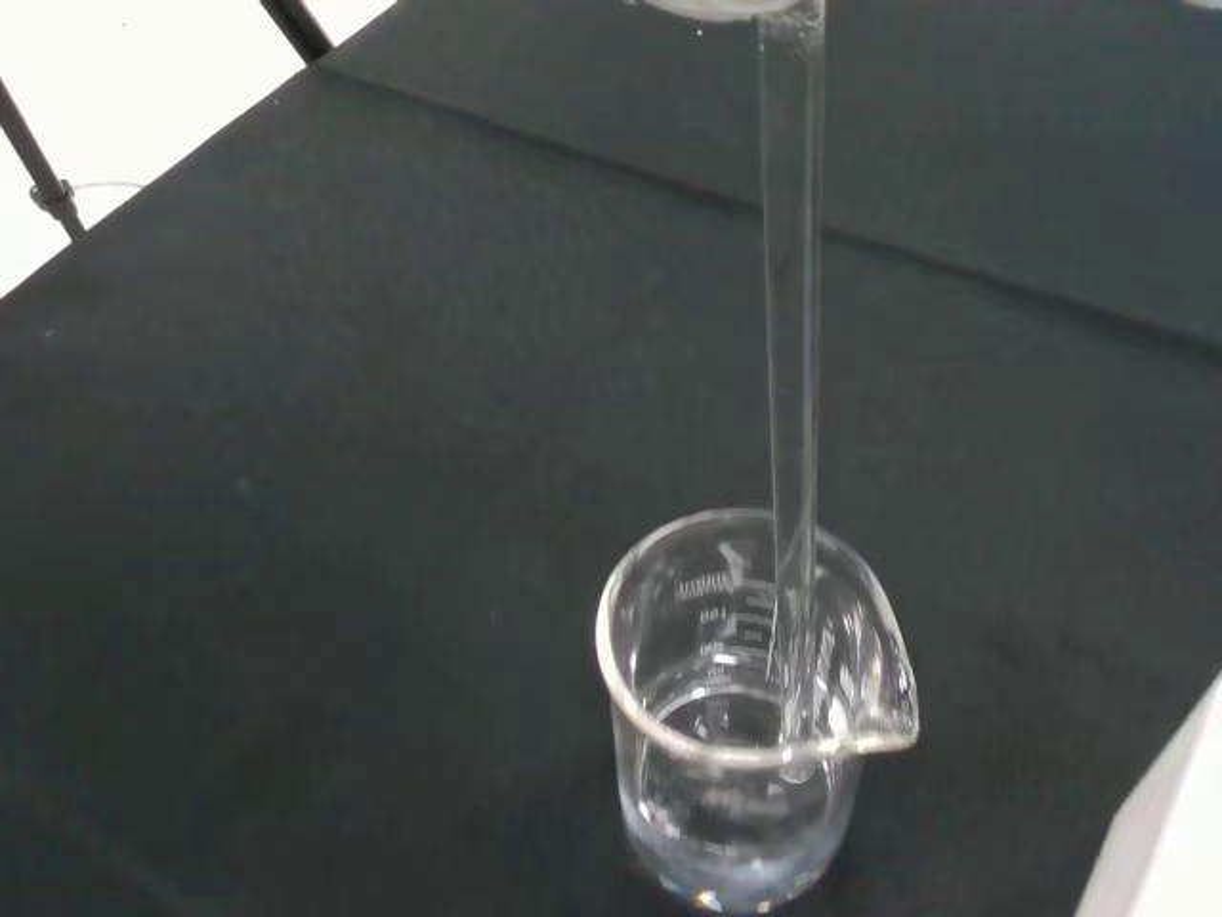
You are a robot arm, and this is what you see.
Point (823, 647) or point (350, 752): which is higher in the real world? point (823, 647)
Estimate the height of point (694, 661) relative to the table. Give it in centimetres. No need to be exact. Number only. 4
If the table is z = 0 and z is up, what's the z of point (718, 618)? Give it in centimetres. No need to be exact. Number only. 6
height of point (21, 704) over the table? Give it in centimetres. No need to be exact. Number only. 0
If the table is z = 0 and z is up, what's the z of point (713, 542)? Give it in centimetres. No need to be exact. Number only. 9
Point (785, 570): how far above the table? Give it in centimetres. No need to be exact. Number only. 8
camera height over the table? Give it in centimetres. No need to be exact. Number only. 32
